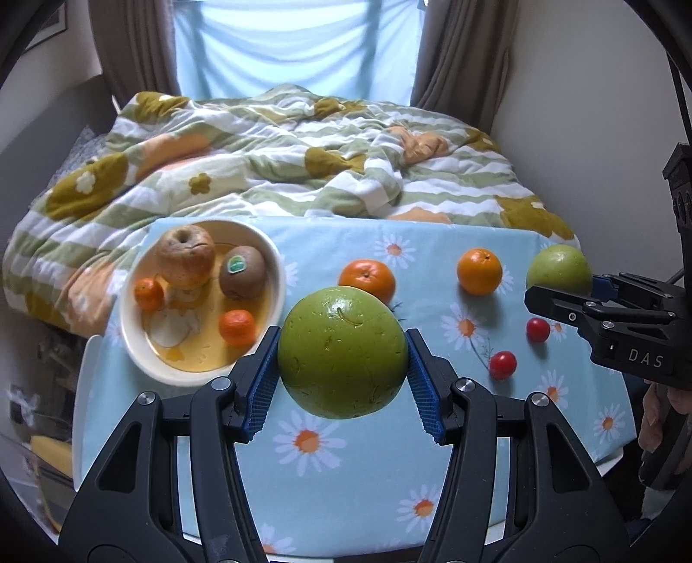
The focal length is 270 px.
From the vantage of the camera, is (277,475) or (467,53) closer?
(277,475)

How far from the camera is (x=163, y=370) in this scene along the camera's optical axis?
0.197 meters

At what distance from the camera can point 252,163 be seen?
2.189ft

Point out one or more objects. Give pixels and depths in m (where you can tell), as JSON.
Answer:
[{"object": "striped flower quilt", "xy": [303, 165], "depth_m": 0.679}, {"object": "daisy tablecloth", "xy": [346, 477], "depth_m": 0.180}, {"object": "wall", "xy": [584, 108]}, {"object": "kiwi", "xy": [242, 272], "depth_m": 0.248}, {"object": "cream bowl", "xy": [268, 260], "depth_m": 0.277}, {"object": "green apple", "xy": [342, 351], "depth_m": 0.089}]

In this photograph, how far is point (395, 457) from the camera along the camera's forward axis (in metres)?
0.193

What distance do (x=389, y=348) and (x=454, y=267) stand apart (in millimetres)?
265

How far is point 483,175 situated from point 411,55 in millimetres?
892

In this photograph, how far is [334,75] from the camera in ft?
3.815

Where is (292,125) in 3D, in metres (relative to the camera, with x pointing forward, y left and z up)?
(0.897, 0.194, 0.524)

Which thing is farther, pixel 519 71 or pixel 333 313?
pixel 519 71

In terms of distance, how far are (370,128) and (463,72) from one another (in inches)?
28.18

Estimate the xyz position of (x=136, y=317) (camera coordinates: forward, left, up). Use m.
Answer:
(0.230, 0.234, -0.059)

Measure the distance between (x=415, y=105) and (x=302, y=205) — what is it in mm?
1060

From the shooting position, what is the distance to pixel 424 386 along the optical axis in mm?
81

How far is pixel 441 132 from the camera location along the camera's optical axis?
874mm

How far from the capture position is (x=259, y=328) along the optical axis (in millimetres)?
251

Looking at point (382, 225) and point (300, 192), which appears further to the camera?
point (300, 192)

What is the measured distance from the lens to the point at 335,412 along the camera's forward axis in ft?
0.293
